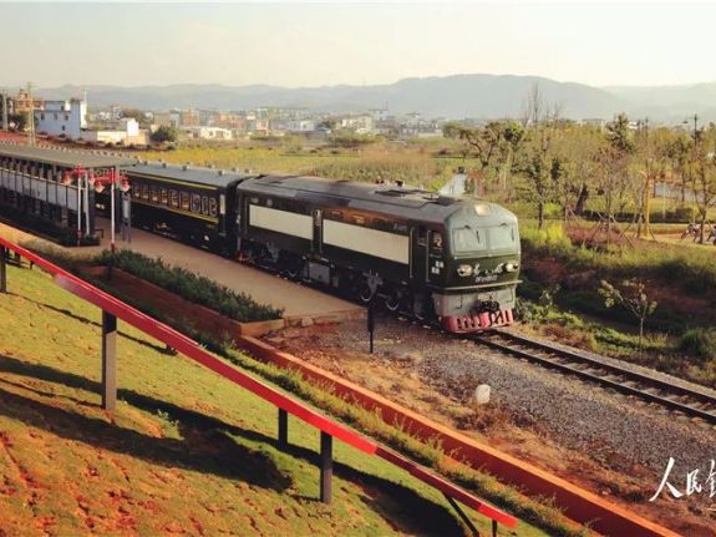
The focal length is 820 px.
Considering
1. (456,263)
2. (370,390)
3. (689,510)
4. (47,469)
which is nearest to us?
(47,469)

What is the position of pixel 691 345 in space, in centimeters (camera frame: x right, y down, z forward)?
(800, 185, 1973)

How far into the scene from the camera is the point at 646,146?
142 feet

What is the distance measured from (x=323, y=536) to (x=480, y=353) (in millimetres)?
11449

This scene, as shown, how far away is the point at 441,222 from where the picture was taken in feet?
63.7

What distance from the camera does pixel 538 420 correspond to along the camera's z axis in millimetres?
14479

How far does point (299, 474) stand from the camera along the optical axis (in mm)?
8903

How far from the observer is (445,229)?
19.3m

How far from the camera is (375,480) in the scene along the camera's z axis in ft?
31.9

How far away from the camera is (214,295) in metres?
20.5

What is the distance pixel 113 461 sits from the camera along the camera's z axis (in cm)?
757

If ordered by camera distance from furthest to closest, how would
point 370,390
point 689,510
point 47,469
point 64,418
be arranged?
point 370,390 → point 689,510 → point 64,418 → point 47,469

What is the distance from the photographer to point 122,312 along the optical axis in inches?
335

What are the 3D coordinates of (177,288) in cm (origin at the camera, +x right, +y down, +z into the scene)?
(-470, 52, 2150)

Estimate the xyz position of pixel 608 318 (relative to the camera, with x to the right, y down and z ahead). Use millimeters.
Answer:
(7198, 1433, 23670)

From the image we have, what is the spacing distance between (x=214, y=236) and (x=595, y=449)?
780 inches

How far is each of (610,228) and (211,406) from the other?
24.5 meters

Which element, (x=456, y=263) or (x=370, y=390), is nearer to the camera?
(x=370, y=390)

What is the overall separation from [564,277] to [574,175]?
12.2 meters

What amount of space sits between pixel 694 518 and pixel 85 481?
8.23 m

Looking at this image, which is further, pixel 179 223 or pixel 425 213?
pixel 179 223

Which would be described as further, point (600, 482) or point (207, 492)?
point (600, 482)

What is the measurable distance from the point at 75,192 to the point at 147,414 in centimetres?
2418
